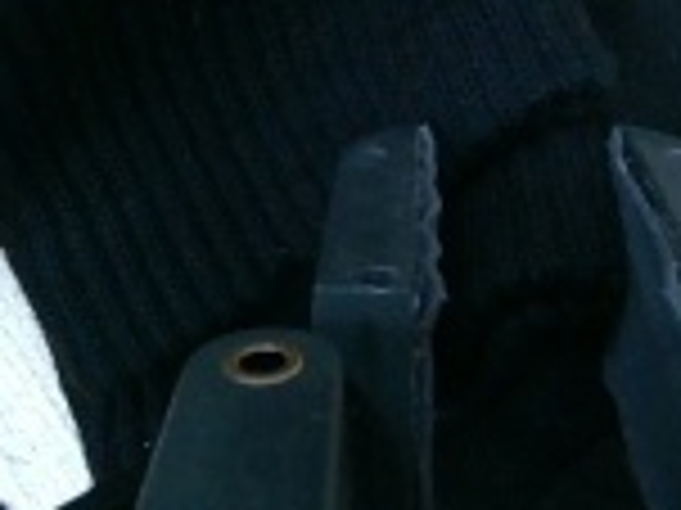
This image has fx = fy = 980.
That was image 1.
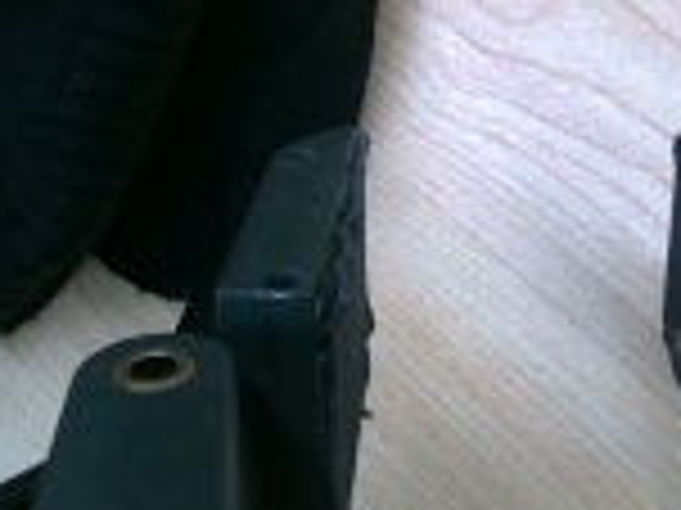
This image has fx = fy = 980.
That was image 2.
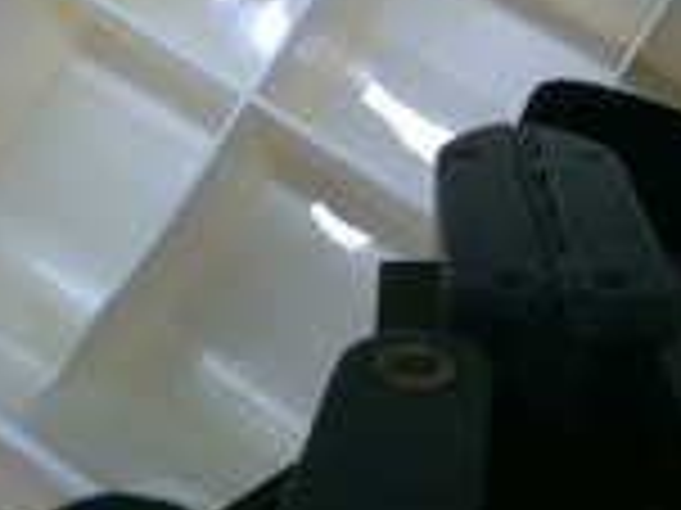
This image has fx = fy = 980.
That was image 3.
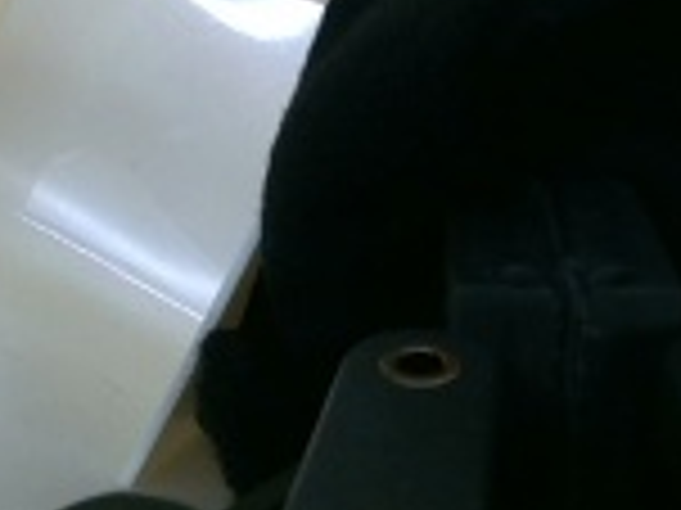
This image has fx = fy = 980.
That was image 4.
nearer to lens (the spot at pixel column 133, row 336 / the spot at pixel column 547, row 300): the spot at pixel column 547, row 300
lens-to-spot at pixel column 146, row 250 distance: 14.8 cm
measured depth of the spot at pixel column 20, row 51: 14.8 cm
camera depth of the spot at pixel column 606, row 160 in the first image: 9.4 cm
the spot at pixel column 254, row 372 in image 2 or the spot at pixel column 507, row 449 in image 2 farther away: the spot at pixel column 507, row 449 in image 2
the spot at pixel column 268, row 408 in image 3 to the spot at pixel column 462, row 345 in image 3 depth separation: 15.4 cm
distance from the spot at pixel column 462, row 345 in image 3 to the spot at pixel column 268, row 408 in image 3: 15.8 cm
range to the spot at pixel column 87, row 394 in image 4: 11.9 cm
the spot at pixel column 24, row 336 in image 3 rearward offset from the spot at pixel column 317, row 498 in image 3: 15.0 cm
